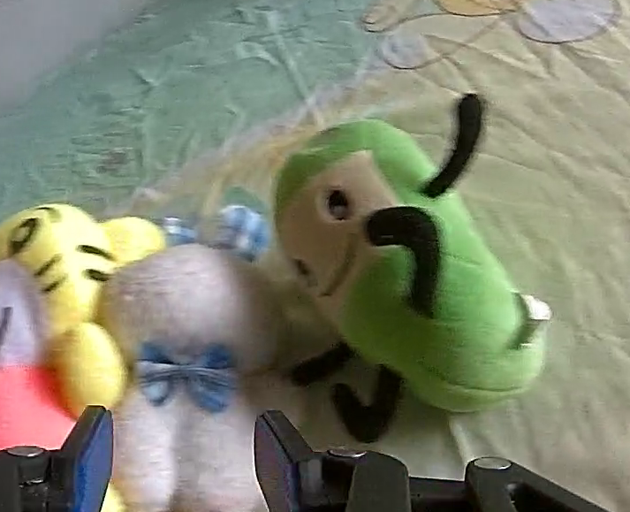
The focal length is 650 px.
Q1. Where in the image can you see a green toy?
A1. (x=413, y=279)

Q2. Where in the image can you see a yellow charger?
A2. Yellow charger not visible.

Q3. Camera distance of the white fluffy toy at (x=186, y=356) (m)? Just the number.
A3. 0.26

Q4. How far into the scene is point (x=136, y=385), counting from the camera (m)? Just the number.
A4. 0.25

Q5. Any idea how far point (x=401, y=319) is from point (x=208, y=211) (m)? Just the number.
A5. 0.20

